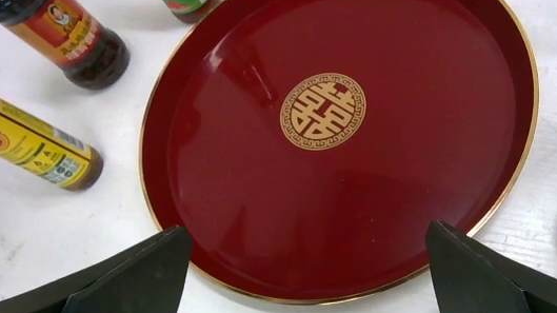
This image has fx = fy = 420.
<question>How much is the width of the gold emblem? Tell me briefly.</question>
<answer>About 2.8 inches.</answer>
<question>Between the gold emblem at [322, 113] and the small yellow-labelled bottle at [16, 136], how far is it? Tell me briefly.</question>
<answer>Looks like 9.0 inches.</answer>
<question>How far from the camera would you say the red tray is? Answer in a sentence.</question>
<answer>That's 12.6 inches.</answer>
